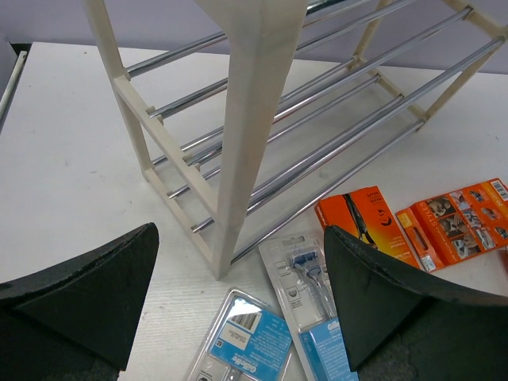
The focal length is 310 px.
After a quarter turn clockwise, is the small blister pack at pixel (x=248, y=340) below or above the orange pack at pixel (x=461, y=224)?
above

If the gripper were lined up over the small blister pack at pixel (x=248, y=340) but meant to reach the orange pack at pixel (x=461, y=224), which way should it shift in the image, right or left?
right

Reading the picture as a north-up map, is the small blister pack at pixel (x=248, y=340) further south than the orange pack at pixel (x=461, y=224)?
yes

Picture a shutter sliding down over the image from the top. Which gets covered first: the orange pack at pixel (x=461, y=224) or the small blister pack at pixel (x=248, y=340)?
the orange pack

